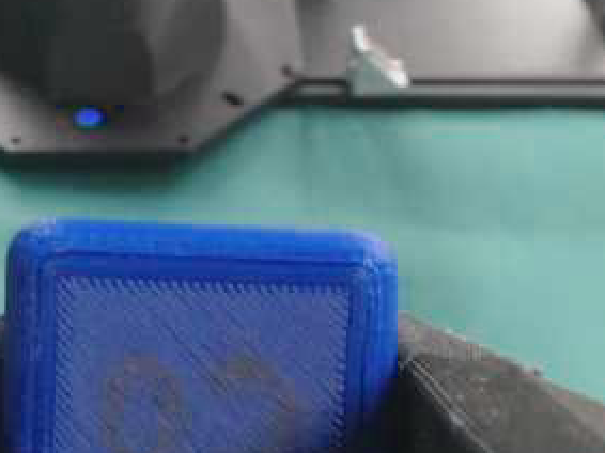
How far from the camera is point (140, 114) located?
2.076 feet

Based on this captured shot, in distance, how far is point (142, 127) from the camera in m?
0.63

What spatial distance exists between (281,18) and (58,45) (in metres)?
0.13

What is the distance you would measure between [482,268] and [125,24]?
19.3 cm

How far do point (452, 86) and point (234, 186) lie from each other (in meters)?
0.13

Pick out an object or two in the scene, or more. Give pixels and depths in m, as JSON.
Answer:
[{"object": "blue block", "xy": [197, 409], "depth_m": 0.145}]

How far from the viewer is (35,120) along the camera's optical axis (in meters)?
0.62

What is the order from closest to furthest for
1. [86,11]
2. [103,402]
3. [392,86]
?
[103,402]
[86,11]
[392,86]

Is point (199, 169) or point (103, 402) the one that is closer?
point (103, 402)

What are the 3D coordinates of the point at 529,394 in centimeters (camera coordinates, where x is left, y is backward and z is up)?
(-2.2, -13.4, -1.6)

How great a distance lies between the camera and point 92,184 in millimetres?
624

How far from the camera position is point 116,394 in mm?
145

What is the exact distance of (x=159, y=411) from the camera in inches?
5.71

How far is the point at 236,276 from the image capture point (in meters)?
0.15

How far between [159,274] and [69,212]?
473 millimetres

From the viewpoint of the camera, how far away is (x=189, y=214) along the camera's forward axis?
616 millimetres

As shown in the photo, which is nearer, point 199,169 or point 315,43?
point 199,169

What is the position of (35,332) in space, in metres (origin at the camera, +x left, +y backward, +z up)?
(0.029, -0.144, -0.011)
